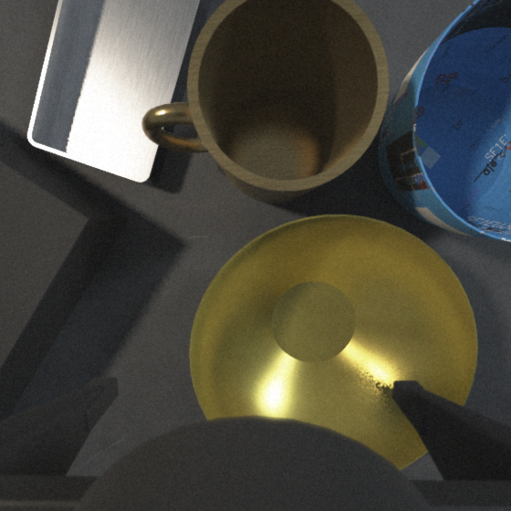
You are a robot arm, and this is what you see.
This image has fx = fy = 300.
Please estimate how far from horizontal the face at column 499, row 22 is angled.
about 84°
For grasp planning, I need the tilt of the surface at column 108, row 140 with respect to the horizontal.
about 0°
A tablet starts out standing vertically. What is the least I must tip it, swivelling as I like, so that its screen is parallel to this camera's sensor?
about 83°
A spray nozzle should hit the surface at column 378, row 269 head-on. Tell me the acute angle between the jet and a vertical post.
about 43°
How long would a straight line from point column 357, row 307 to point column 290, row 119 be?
about 15.9 centimetres
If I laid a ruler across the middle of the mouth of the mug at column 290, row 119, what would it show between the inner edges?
about 7.8 centimetres
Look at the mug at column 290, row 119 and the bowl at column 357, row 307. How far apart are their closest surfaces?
about 1.4 centimetres
